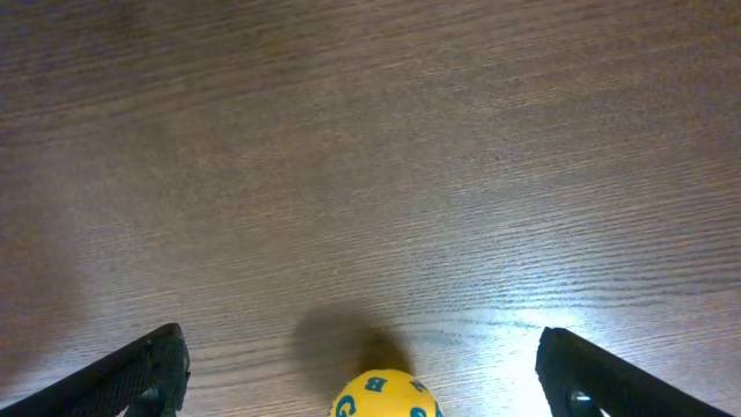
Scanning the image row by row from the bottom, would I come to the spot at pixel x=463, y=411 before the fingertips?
Yes.
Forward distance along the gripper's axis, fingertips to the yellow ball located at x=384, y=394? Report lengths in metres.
0.06 m ahead.
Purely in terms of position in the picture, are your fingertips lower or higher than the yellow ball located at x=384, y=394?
In the picture, the fingertips appear higher than the yellow ball located at x=384, y=394.
